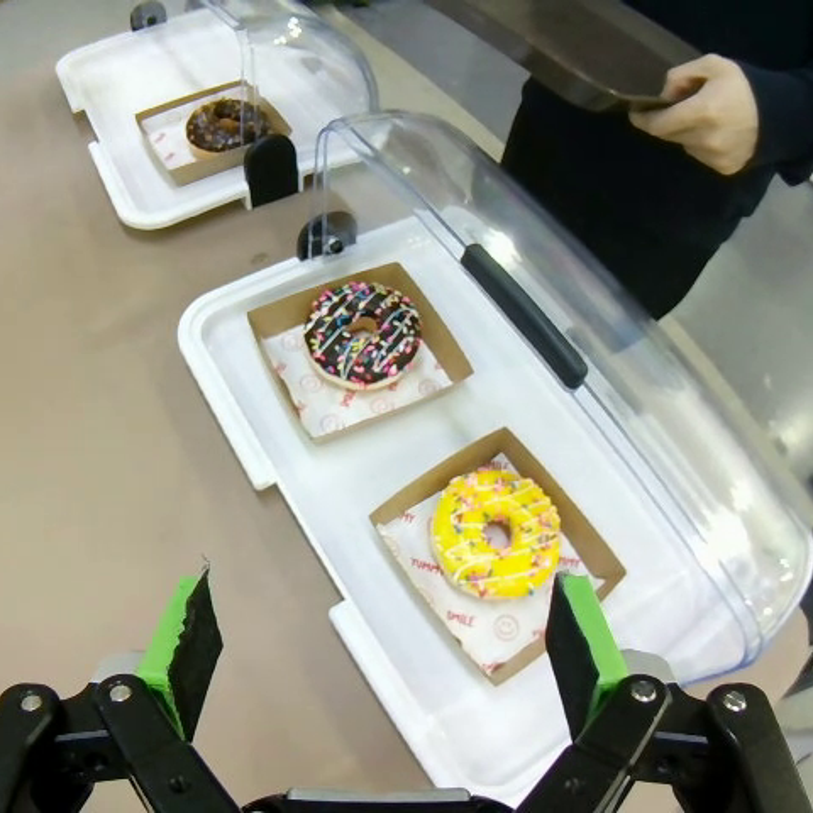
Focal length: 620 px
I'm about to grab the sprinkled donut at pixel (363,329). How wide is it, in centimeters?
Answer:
9.0
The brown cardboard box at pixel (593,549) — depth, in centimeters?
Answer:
41.7
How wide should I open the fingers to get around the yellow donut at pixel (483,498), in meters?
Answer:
0.089
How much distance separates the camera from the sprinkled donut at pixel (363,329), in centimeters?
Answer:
48.0
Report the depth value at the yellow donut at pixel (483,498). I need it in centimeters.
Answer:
41.9
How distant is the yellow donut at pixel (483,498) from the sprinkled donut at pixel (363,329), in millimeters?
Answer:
163
